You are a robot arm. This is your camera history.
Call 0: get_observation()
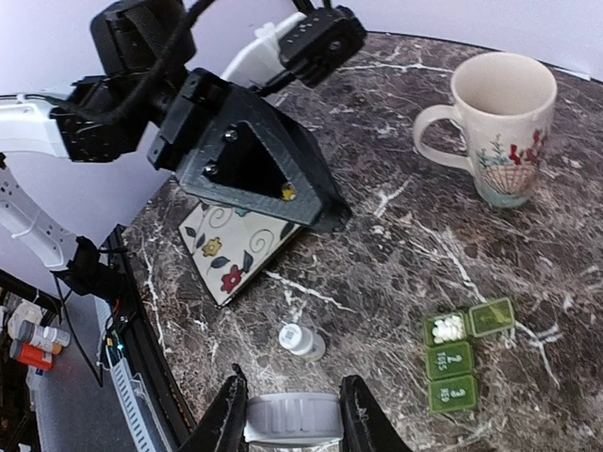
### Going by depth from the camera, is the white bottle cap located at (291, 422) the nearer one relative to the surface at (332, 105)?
yes

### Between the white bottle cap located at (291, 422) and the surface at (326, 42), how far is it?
0.187 m

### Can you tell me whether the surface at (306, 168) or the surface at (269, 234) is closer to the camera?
the surface at (306, 168)

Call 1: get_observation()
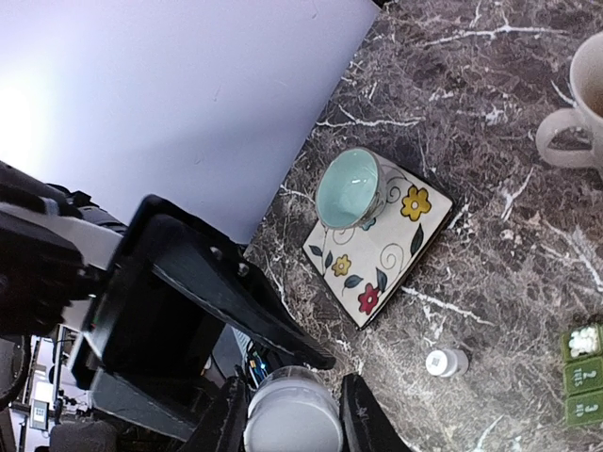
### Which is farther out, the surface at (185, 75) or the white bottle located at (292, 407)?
the surface at (185, 75)

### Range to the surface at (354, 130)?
0.570 m

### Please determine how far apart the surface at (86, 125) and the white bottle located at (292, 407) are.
0.676 m

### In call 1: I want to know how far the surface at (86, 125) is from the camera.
0.543 m

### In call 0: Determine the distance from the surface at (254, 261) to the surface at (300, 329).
0.144 m

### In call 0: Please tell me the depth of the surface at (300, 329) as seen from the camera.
0.294 m

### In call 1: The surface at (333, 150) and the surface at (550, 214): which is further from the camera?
the surface at (333, 150)

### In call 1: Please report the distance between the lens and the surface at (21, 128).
0.478 m

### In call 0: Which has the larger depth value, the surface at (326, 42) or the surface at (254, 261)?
the surface at (254, 261)

